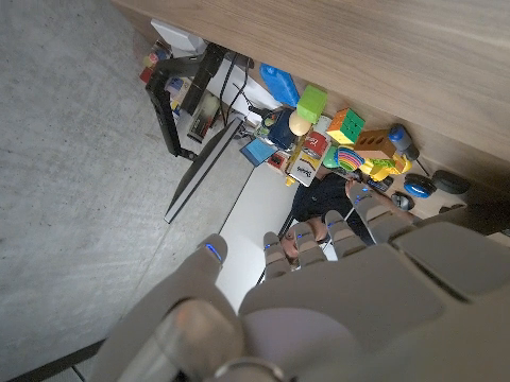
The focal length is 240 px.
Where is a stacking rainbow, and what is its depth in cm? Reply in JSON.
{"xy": [350, 159], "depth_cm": 64.9}
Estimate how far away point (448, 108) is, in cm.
31.5
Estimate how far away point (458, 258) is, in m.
0.061
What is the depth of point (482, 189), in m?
0.545
